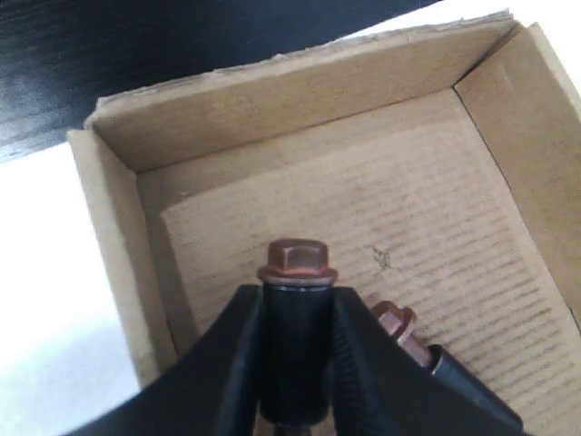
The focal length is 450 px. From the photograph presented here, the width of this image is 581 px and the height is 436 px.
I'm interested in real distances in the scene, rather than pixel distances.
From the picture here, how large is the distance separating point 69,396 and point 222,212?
71 mm

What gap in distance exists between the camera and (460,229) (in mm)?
174

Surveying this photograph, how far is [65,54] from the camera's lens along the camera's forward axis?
6.47 inches

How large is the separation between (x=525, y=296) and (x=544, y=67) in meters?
0.08

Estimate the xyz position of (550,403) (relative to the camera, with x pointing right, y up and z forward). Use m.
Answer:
(0.093, -0.073, 0.162)

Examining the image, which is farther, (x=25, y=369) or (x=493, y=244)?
(x=493, y=244)

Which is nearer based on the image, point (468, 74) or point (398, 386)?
point (398, 386)

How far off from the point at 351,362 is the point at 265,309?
0.03m

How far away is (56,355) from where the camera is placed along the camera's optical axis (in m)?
0.13

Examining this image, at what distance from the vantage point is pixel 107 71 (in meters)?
0.17

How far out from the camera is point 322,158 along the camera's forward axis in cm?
17.0

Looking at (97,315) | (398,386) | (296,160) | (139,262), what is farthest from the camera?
(296,160)

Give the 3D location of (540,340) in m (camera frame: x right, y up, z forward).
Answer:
(0.093, -0.053, 0.168)

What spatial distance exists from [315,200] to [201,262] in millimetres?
46

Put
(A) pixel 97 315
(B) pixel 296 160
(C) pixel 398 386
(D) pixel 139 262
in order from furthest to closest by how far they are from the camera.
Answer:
1. (B) pixel 296 160
2. (A) pixel 97 315
3. (D) pixel 139 262
4. (C) pixel 398 386

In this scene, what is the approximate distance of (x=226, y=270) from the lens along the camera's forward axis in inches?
5.89

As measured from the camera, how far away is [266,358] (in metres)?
0.11

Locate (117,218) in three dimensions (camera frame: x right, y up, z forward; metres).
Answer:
(-0.042, -0.005, 0.110)

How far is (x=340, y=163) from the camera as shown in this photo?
0.560 feet

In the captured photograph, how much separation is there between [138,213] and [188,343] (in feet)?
0.14

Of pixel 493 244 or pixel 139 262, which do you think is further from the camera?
pixel 493 244

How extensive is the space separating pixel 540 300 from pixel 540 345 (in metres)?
0.02

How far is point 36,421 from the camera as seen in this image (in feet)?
0.42
